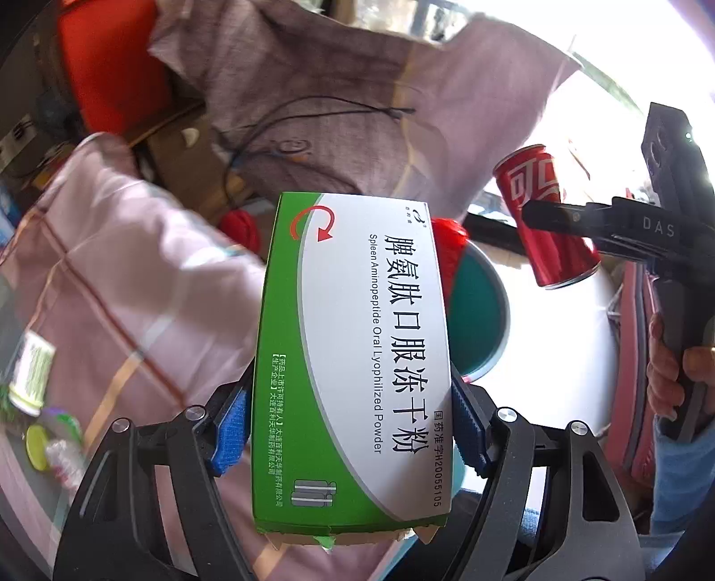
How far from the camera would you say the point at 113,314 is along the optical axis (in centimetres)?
20.5

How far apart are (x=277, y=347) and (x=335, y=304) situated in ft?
0.086

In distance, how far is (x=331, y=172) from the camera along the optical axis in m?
0.375

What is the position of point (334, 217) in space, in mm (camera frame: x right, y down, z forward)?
(-6, -32, 118)

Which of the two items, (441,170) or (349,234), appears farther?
(441,170)

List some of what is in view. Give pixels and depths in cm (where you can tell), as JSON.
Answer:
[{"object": "pink cloth-covered table", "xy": [111, 277]}, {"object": "yellow-green lid", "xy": [38, 440]}, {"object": "can", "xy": [552, 257], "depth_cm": 13.8}, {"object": "teal round bin", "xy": [480, 308], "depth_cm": 39.8}, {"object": "small white bottle", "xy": [31, 371]}]

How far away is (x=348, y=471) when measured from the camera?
0.246 feet

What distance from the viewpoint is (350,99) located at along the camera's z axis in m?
0.422

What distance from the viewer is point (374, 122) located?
417mm

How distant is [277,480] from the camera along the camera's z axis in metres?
0.071

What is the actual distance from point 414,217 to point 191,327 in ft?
0.670

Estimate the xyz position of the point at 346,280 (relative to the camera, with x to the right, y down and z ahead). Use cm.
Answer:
(-0.1, -0.4, 10.5)

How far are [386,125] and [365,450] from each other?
495 millimetres

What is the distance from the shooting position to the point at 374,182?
398mm

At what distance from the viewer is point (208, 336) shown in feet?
0.691

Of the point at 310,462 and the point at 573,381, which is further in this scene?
the point at 573,381

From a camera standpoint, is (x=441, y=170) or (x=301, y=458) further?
(x=441, y=170)

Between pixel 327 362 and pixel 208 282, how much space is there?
0.171m
